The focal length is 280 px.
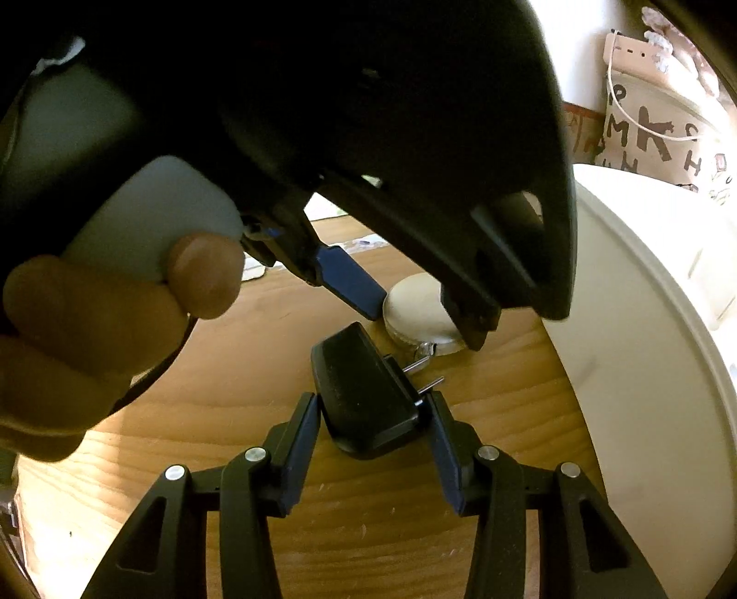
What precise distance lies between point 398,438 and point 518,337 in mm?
84

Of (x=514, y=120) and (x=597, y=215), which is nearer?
(x=514, y=120)

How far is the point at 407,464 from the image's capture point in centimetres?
10.3

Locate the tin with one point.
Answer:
(422, 314)

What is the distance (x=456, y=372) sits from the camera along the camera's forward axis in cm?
12.6

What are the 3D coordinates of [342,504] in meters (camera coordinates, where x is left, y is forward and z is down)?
(0.012, 0.096, 0.071)

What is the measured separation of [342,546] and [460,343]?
100 mm

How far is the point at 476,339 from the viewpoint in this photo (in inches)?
4.15

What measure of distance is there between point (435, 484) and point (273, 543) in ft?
0.234

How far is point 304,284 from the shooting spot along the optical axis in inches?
6.85

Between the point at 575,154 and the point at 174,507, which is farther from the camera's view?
the point at 575,154

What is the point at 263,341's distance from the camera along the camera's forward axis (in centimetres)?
15.0

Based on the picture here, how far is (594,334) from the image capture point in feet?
0.297

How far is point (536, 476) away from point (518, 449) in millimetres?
39

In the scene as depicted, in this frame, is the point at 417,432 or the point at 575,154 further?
the point at 575,154

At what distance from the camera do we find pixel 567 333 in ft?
0.369

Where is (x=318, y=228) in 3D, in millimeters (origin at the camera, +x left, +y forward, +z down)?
(43, 213, -76)

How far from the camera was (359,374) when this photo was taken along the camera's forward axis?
0.349 ft
